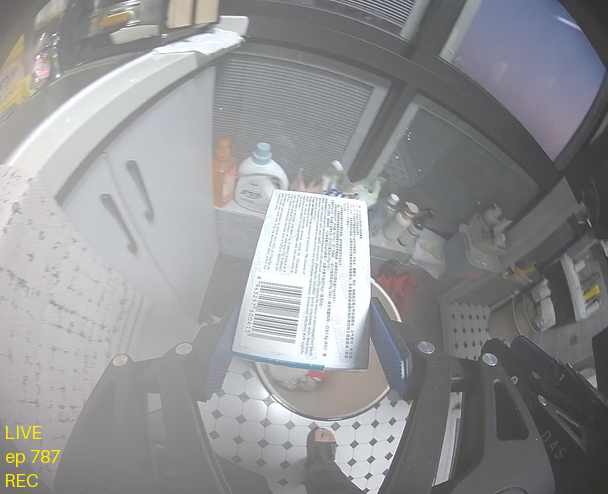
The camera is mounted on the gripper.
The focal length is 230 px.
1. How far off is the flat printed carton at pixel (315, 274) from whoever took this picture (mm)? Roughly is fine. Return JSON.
{"value_mm": 119}
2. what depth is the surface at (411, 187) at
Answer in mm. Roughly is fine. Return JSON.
{"value_mm": 787}
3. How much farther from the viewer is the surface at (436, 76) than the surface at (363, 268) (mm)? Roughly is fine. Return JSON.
{"value_mm": 289}
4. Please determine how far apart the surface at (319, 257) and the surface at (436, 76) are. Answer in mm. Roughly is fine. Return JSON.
{"value_mm": 616}
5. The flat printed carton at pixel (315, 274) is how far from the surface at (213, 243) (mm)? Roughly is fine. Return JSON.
{"value_mm": 821}
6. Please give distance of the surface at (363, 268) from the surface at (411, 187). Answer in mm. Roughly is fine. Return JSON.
{"value_mm": 790}
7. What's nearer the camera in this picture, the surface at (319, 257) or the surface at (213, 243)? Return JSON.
{"value": "surface at (319, 257)"}
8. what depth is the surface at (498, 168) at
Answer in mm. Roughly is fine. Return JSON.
{"value_mm": 615}
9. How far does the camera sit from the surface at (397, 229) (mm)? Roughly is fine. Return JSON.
{"value_mm": 853}
